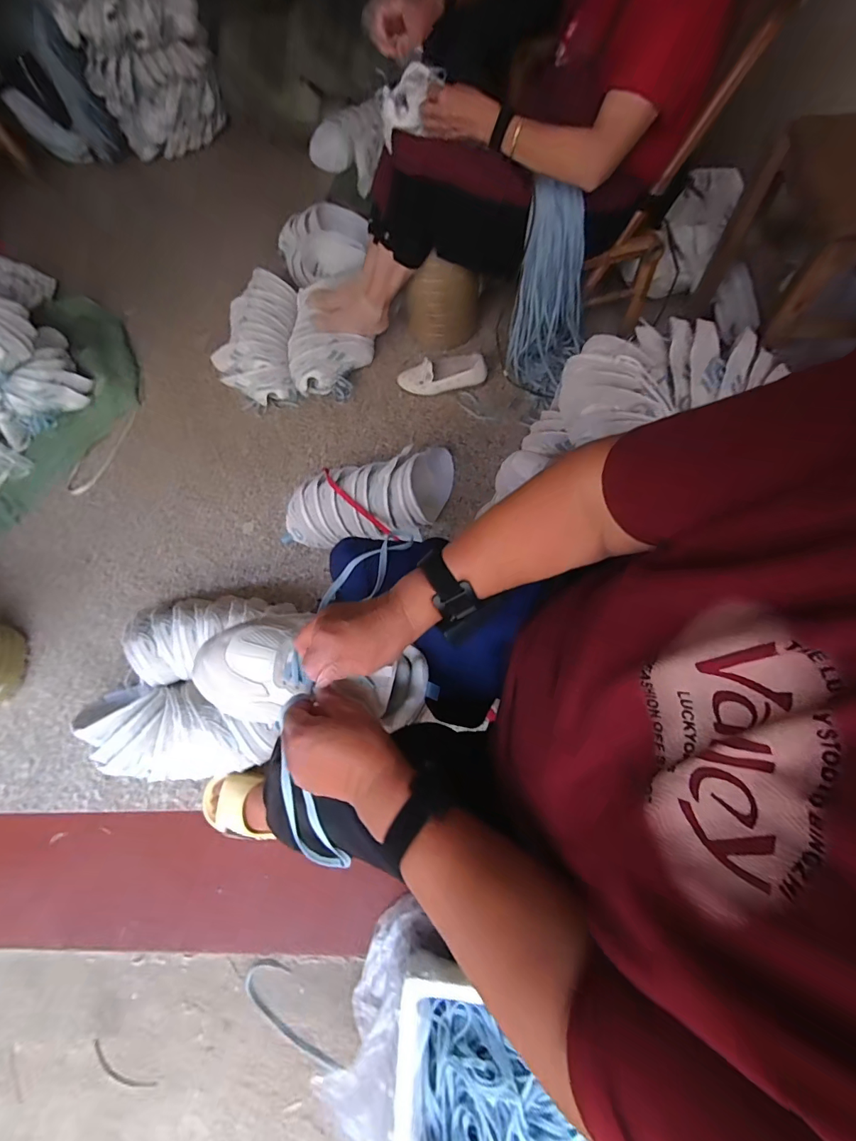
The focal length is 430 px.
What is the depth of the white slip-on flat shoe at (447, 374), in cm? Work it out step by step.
Edges: (396, 381), (487, 368)
Real size across the line of sight ≈ 25.8 cm
Size in pixels = √((487 - 396)² + (381 - 368)²) = 92 px
Distance from the camera = focal length · real size / size in pixels = 430 · 25.8 / 92 = 120.6 cm
